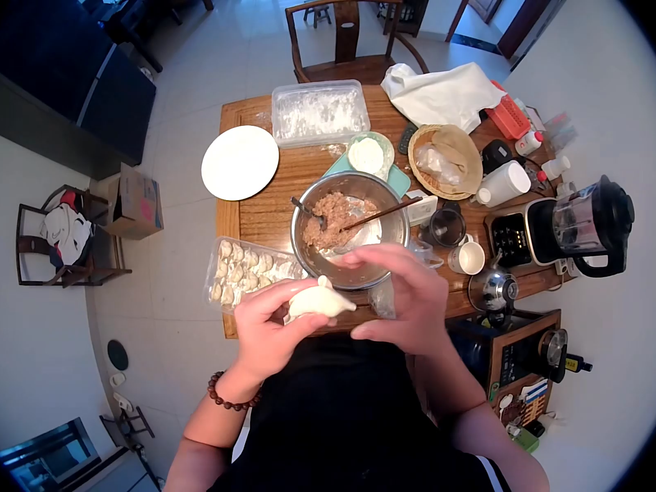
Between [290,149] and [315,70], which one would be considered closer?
[290,149]

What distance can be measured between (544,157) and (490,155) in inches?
17.52

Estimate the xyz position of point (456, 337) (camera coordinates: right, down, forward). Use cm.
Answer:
(69.9, 49.5, 117.4)

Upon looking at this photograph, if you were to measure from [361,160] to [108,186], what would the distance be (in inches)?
62.99

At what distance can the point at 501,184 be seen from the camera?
1.891 feet

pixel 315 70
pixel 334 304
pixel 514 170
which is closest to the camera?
pixel 334 304

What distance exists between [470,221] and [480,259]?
15.7cm

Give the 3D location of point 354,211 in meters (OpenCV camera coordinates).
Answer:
(0.074, -0.095, 0.684)

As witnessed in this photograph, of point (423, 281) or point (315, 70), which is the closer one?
point (423, 281)

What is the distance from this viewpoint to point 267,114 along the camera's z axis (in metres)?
0.727

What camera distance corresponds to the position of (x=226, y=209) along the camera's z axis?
69.8 cm

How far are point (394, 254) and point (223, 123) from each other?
2.570 ft

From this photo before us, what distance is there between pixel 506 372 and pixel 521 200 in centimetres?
68.8

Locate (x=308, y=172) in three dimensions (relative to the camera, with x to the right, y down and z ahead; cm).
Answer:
(-5.5, -21.2, 70.7)

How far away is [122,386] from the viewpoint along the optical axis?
4.527ft

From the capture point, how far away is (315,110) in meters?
0.694

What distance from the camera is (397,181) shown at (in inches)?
27.18

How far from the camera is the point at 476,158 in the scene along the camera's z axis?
2.080ft

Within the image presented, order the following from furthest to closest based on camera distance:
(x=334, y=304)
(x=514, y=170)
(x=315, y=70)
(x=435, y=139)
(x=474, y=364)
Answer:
(x=315, y=70)
(x=474, y=364)
(x=435, y=139)
(x=514, y=170)
(x=334, y=304)

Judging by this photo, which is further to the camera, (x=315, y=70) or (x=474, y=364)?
(x=315, y=70)

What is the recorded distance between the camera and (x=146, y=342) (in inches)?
58.20

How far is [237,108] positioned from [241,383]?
82.6cm

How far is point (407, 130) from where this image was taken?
70.2 centimetres
